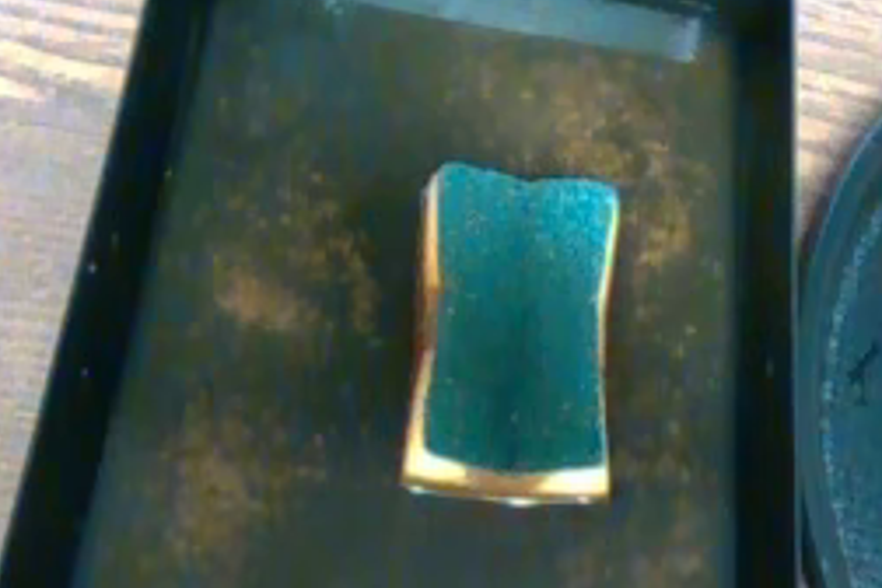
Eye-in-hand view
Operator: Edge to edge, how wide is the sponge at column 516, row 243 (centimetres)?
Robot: Maybe 4.8 centimetres.
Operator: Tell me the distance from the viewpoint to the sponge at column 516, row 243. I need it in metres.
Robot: Estimated at 0.313 metres.
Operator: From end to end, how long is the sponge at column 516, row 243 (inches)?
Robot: Approximately 3.6 inches.
